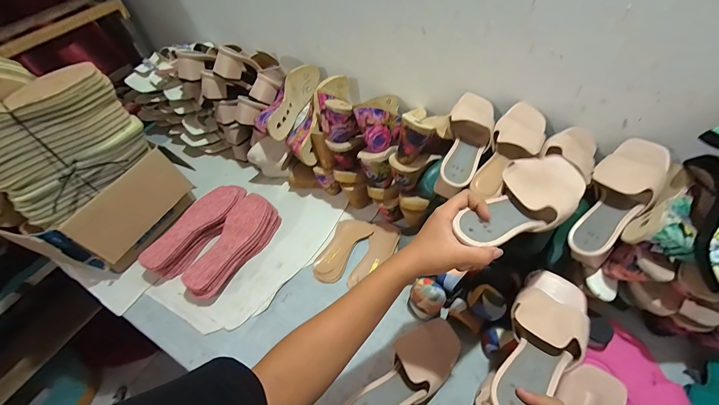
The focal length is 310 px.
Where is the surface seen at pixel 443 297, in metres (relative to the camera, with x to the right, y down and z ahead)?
(0.148, 0.168, 0.550)

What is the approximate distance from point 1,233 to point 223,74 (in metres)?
0.50

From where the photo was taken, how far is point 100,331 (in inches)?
46.88

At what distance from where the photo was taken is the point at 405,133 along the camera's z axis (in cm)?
52.7

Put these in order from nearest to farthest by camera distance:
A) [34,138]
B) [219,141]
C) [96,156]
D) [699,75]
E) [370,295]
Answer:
[370,295], [699,75], [34,138], [96,156], [219,141]

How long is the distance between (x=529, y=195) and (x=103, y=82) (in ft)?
2.33

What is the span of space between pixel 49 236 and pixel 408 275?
0.64 meters

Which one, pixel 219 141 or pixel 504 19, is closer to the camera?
pixel 504 19

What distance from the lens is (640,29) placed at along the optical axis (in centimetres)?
46.6

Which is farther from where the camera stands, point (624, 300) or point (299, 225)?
point (299, 225)

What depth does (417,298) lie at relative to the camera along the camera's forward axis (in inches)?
22.19

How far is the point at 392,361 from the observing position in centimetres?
53.5

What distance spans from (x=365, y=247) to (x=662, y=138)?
1.852 feet

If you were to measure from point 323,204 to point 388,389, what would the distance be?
0.44 meters

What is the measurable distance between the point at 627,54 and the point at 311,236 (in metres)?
0.66

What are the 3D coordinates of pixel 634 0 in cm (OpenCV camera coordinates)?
(40.0, -29.3, 45.3)

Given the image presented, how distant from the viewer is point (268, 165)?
77.8 centimetres

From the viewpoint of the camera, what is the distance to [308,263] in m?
0.68

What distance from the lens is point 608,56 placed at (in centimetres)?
50.0

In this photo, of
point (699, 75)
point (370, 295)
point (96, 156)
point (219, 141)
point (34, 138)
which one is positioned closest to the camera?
point (370, 295)

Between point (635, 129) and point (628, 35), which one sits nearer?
point (628, 35)

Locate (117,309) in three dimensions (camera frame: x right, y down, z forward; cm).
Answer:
(-49.7, 21.9, 64.0)

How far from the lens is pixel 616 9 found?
469 millimetres
